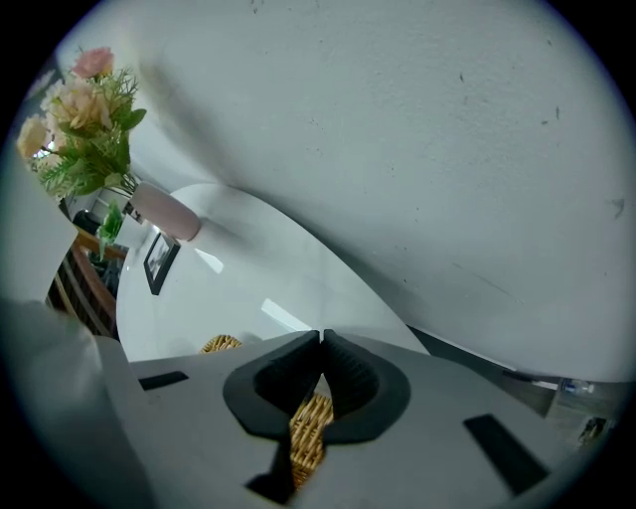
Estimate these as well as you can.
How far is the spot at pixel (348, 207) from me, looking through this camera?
13.5 centimeters
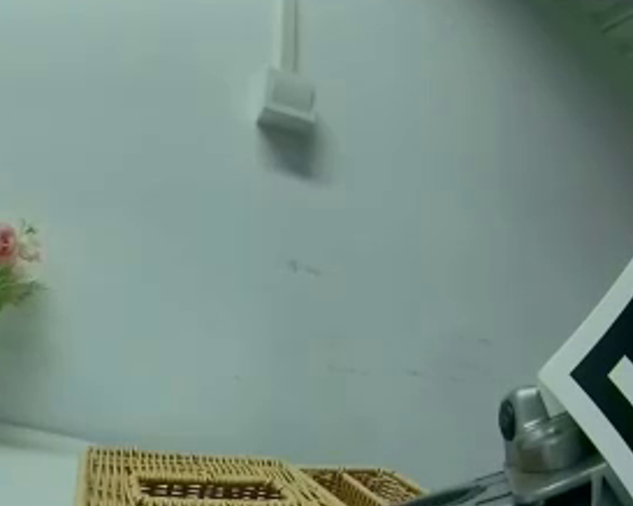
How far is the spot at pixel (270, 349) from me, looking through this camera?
57.1 centimeters
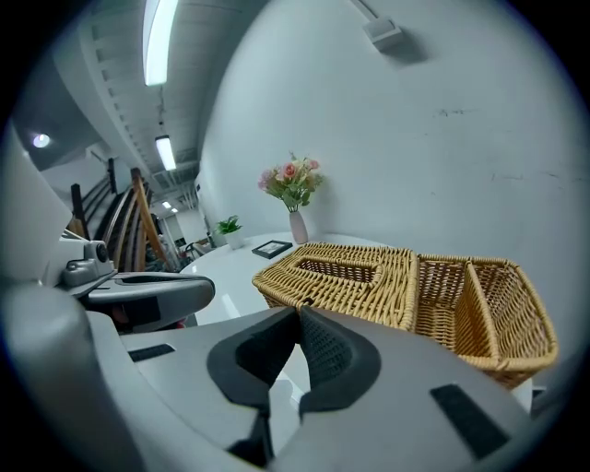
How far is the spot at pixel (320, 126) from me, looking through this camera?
41.9 centimeters
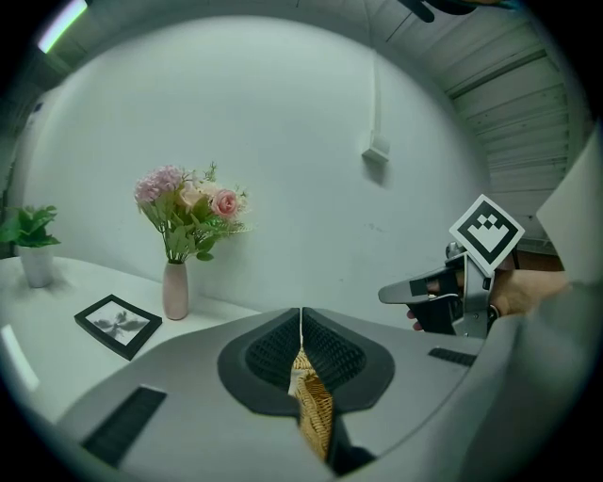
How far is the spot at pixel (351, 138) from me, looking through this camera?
42.1 centimeters
